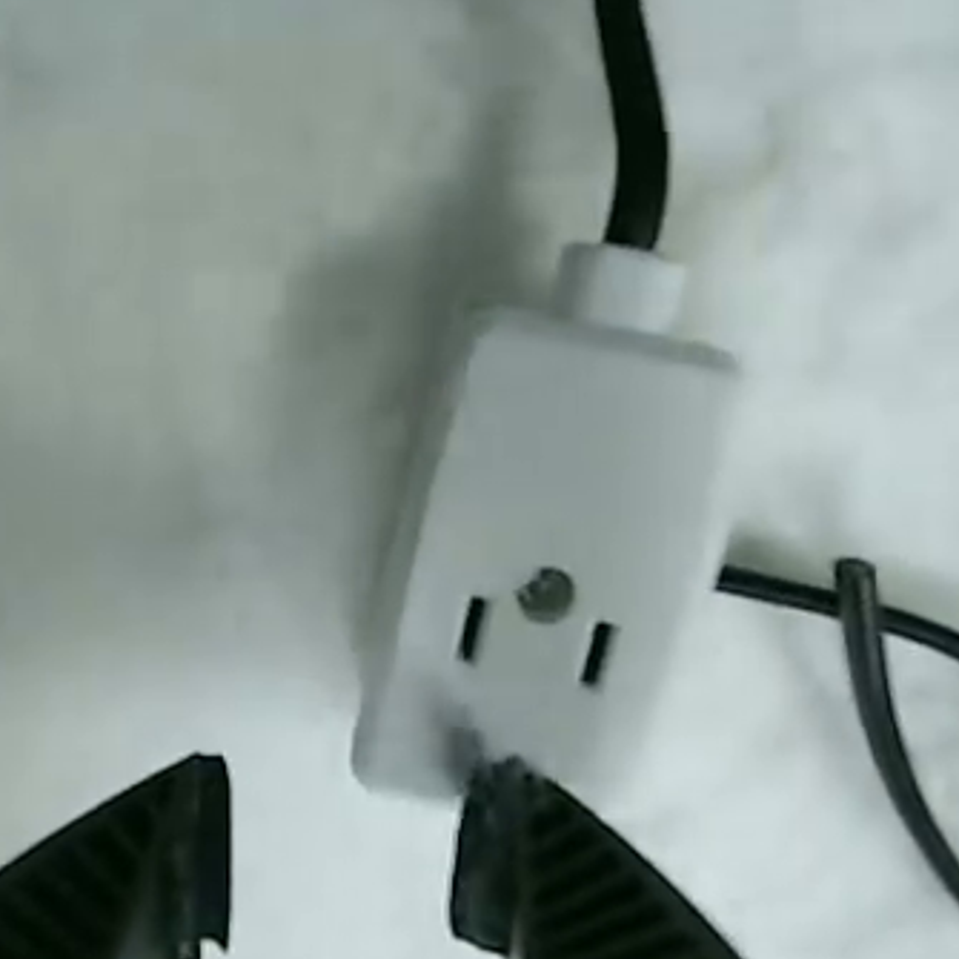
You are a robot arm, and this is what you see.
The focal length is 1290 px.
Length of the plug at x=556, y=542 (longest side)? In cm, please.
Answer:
5.0 centimeters.
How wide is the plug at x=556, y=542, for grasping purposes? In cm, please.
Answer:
3.0 centimeters.
